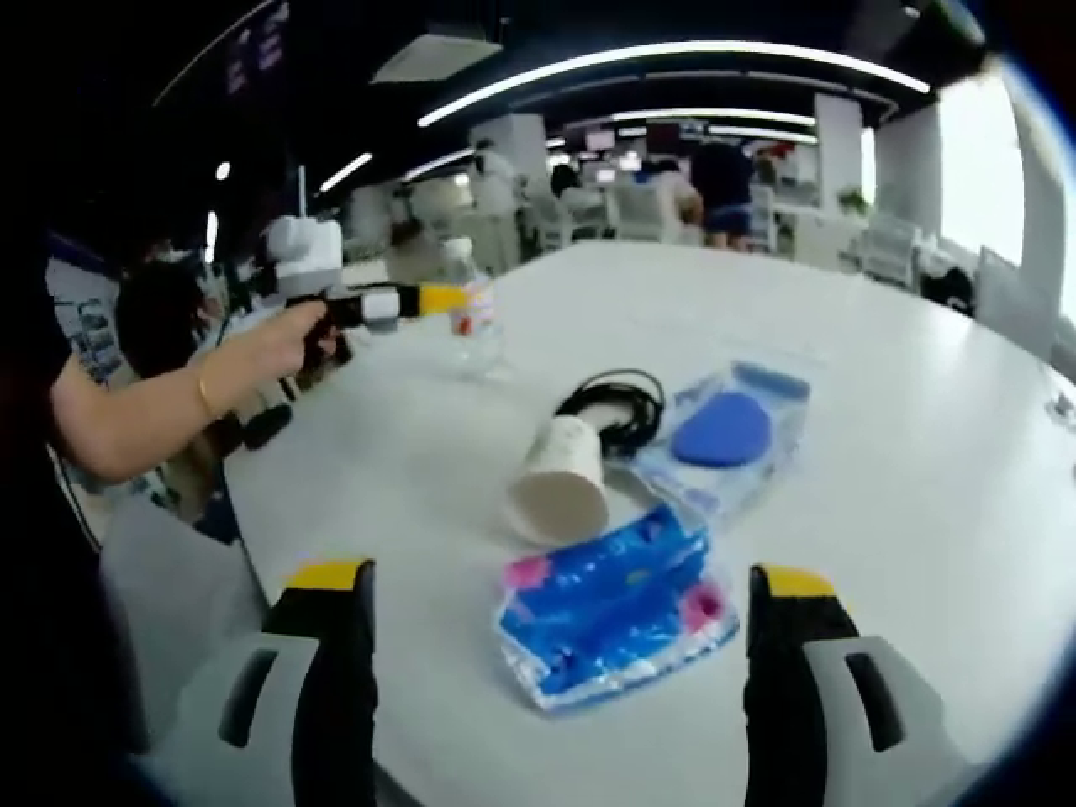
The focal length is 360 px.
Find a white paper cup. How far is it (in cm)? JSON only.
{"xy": [557, 479], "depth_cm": 21.4}
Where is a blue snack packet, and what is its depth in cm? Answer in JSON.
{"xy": [614, 609], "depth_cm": 17.2}
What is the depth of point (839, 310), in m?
0.499
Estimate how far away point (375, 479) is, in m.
0.323
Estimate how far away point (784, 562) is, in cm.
19.4
